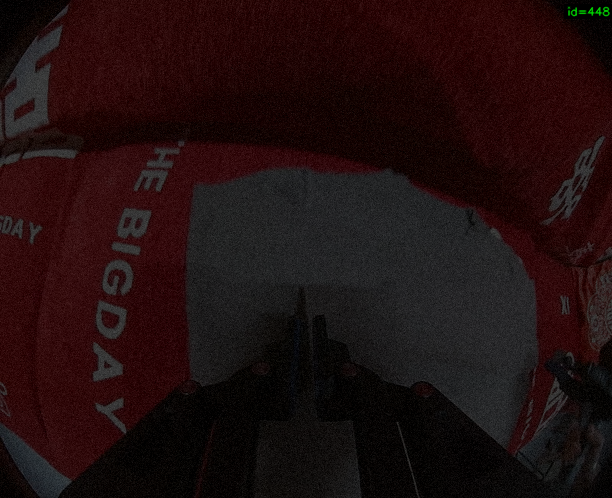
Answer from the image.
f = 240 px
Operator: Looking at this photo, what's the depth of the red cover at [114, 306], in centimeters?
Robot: 14.7 centimeters
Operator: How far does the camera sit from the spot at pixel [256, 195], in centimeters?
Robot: 19.7 centimeters
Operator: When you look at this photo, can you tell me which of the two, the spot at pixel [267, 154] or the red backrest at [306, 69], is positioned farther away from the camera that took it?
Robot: the spot at pixel [267, 154]
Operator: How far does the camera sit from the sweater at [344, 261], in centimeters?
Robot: 19.0 centimeters
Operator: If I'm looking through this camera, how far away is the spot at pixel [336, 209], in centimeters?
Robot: 20.9 centimeters
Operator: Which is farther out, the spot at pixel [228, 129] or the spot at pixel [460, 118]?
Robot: the spot at pixel [228, 129]
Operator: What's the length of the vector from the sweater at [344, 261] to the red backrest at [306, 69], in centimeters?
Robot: 16.0 centimeters
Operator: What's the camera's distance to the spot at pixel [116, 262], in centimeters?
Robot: 16.0 centimeters
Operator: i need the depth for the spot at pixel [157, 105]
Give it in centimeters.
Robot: 15.9 centimeters
